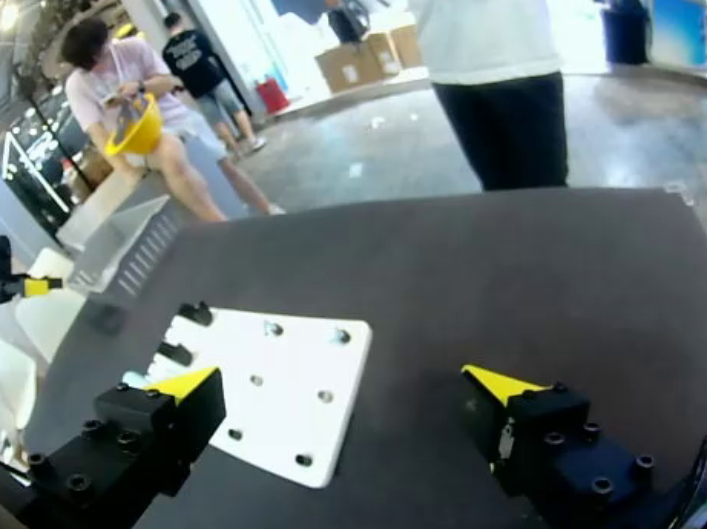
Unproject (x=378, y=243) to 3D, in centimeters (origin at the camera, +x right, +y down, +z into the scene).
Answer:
(2.9, -2.5, 37.9)

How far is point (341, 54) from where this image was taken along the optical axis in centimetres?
248.3

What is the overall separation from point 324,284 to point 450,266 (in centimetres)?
14.1

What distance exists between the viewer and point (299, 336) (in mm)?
321

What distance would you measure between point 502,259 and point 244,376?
0.29 m

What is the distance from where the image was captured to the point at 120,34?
233.1 centimetres

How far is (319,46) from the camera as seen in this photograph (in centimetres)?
289.1

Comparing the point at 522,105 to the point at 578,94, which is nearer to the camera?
the point at 522,105

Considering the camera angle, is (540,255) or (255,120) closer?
(540,255)

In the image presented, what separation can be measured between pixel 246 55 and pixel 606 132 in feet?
10.90

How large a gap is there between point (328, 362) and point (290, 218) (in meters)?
0.26

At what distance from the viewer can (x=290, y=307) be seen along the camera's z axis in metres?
0.36

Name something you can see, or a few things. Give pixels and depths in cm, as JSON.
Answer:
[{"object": "board", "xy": [281, 385], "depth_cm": 29.1}]

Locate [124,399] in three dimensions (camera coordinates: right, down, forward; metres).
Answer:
(-0.064, 0.038, 0.068)

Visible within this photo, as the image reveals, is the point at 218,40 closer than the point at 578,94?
No

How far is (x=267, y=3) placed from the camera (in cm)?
255.7

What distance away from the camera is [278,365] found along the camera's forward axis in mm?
308

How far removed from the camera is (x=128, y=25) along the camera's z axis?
7.547 ft
